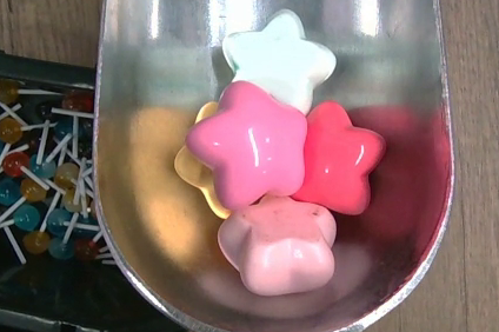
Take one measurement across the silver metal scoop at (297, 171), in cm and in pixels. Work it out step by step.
Real span ≈ 6.0 cm
Opposite edges: (95, 171), (452, 171)
Span in the image = 452 - 95 = 357 px
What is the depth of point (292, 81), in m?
0.093
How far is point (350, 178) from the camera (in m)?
0.089
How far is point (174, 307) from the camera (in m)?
0.070
